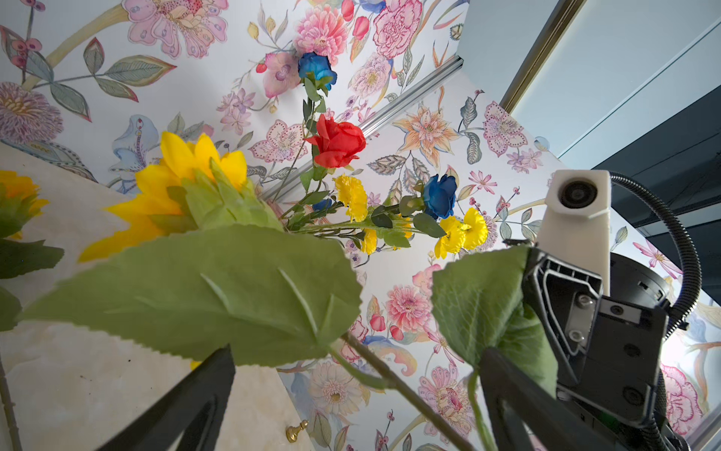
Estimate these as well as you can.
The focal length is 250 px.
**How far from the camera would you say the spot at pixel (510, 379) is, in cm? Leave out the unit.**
7.8

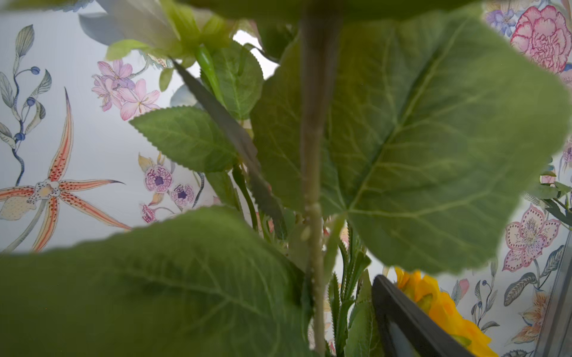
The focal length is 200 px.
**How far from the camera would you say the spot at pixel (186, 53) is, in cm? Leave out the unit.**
10.9

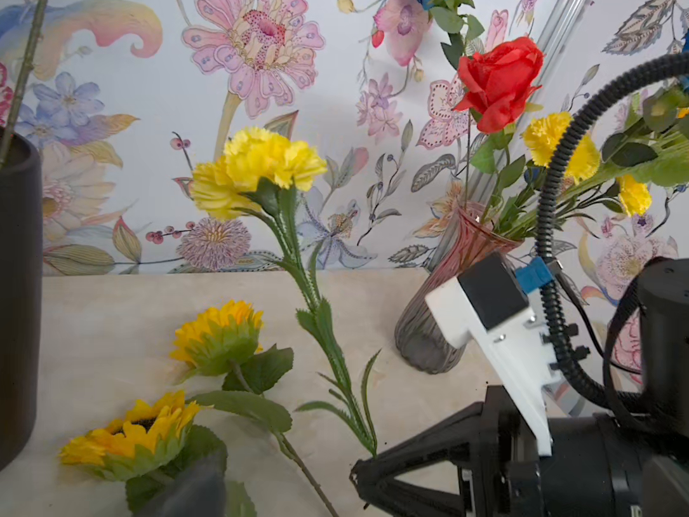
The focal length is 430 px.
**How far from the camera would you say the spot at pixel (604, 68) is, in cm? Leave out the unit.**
64.1

